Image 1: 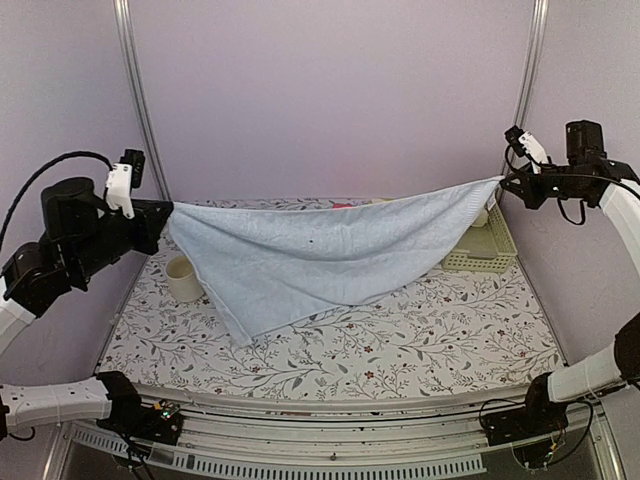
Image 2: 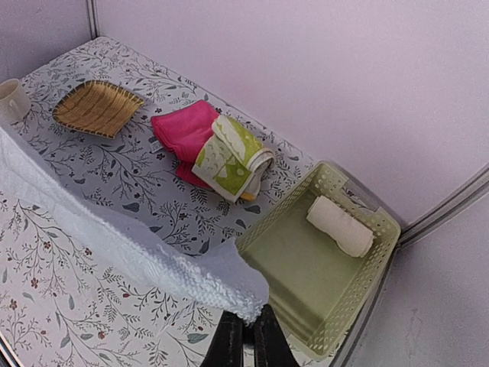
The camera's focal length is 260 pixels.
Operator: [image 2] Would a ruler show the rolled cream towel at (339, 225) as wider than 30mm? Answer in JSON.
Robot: {"result": true}
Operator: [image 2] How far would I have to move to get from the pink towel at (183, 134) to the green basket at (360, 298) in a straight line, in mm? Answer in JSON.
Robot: {"result_mm": 449}
